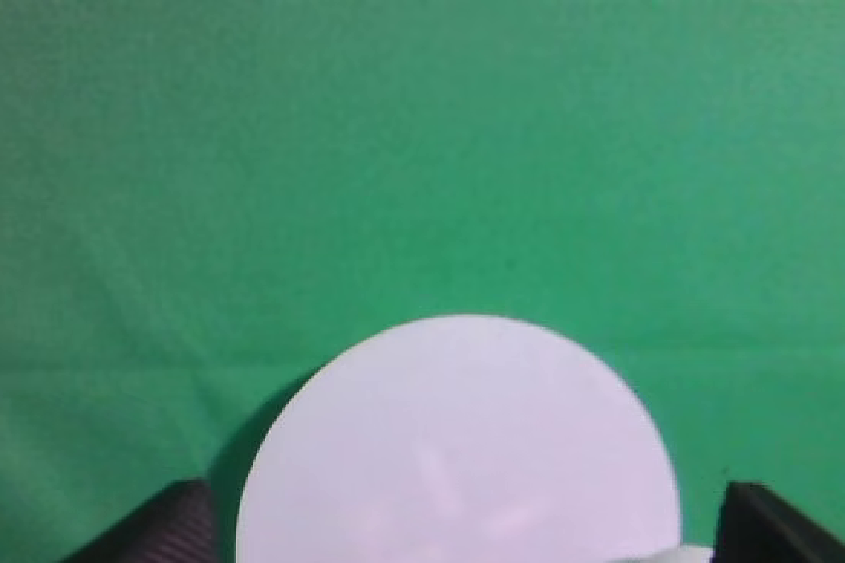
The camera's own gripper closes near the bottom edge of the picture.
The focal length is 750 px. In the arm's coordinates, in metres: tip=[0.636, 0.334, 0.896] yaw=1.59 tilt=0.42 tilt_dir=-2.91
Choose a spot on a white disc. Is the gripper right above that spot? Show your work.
White disc: at (453, 488)
Going straight down, the gripper lands at: (494, 472)
Gap right in the image ~ -0.011 m
Gap up in the image ~ -0.005 m
Image right, in the arm's axes = (cos(yaw), sin(yaw)) = (cos(1.59), sin(1.59)) = (-0.019, 1.000)
Image up, in the arm's axes = (-sin(yaw), cos(yaw)) = (-1.000, -0.019)
Move = gap right * image right + gap up * image up = -0.011 * (-0.019, 1.000) + (-0.005) * (-1.000, -0.019) = (0.005, -0.011) m
Target = tip + move = (0.636, 0.334) + (0.005, -0.011) = (0.641, 0.323) m
Distance to move = sqrt(0.005**2 + (-0.011)**2) = 0.012 m
Lined up (within 0.02 m)? 0.012 < 0.02, so yes
